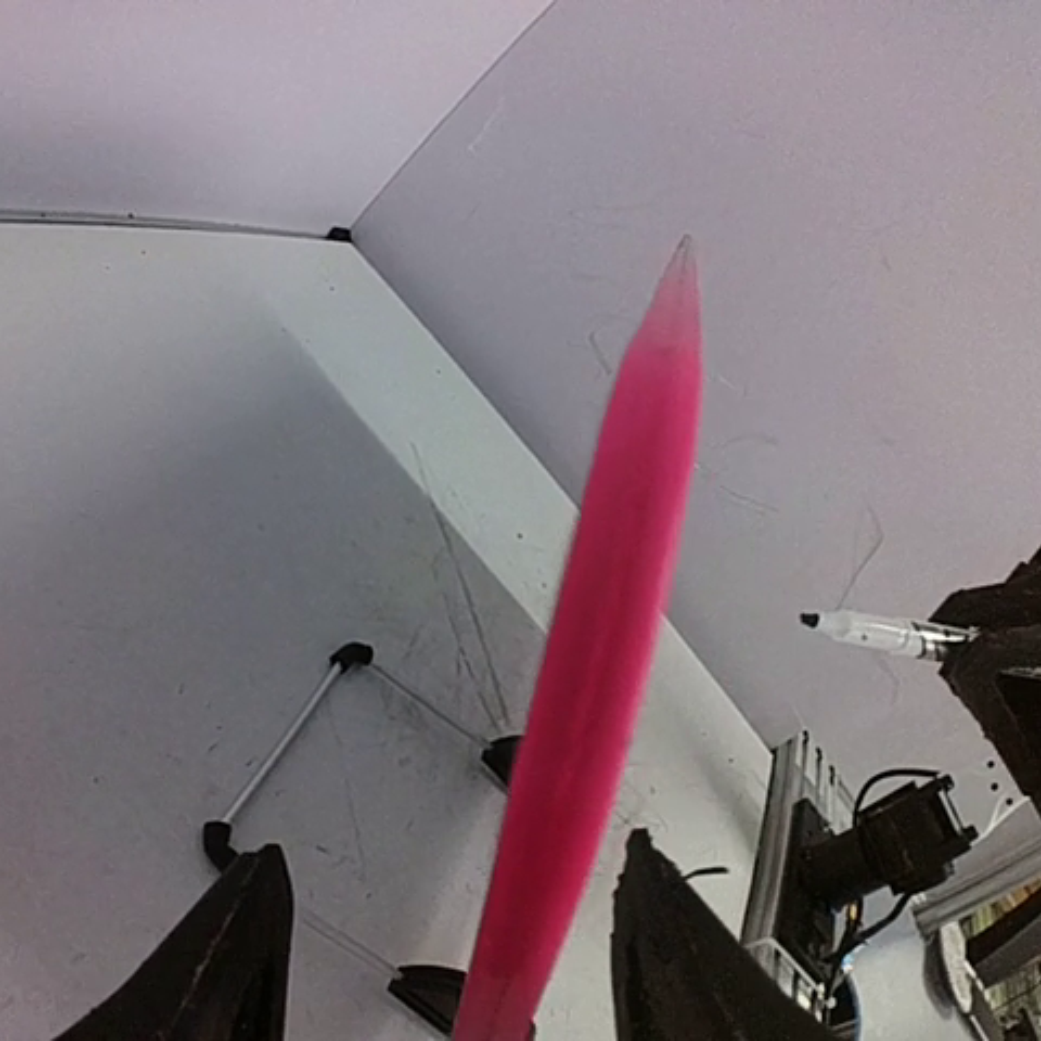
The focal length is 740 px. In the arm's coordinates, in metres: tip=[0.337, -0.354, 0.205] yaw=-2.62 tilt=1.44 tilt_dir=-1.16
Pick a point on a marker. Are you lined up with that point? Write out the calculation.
Marker: at (907, 638)
Going straight down, the gripper lands at: (81, 1031)
Offset right in the image ≈ 0.109 m
Offset up in the image ≈ 0.071 m
Image right, in the arm's axes = (cos(yaw), sin(yaw)) = (cos(-2.62), sin(-2.62)) = (-0.867, -0.498)
Image up, in the arm's axes = (-sin(yaw), cos(yaw)) = (0.498, -0.867)
Move = offset right × image right + offset up × image up = 0.109 × (-0.867, -0.498) + 0.071 × (0.498, -0.867) = (-0.059, -0.116) m
New position = tip + move = (0.337, -0.354) + (-0.059, -0.116) = (0.278, -0.470) m
Distance to move = √((-0.059)² + (-0.116)²) = 0.130 m
Lined up (within 0.02 m)? 0.130 ≥ 0.02, so no
